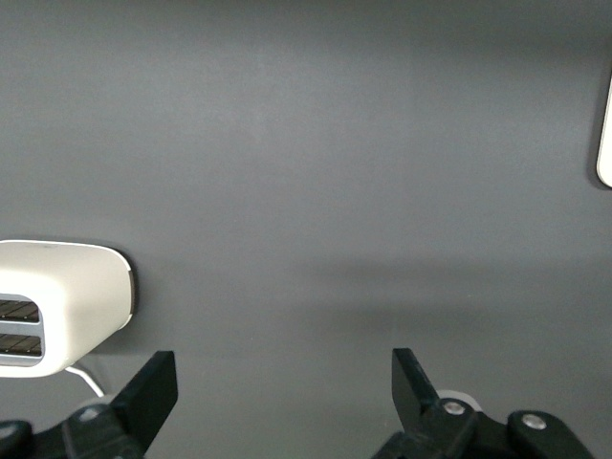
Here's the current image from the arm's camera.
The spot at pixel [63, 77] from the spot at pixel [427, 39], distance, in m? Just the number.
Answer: 0.515
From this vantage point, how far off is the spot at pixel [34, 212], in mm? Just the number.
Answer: 561
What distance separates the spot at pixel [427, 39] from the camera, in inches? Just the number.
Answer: 19.7
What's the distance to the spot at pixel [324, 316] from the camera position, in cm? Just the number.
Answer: 57.4
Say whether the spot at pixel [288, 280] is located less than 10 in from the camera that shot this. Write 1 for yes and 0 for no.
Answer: 0
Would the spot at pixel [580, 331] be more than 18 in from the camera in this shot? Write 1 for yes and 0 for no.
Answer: 1
